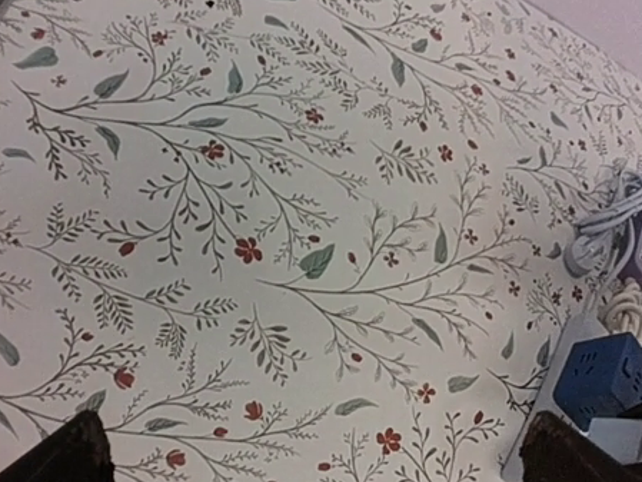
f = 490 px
Operator: Is the spot at pixel (325, 126) less than 60 centimeters out from the lens?
Robot: Yes
Operator: Is the spot at pixel (222, 476) less than 10 centimeters out from the lens?
Robot: No
Operator: Is the spot at pixel (295, 140) less than 30 centimeters out from the lens?
Robot: No
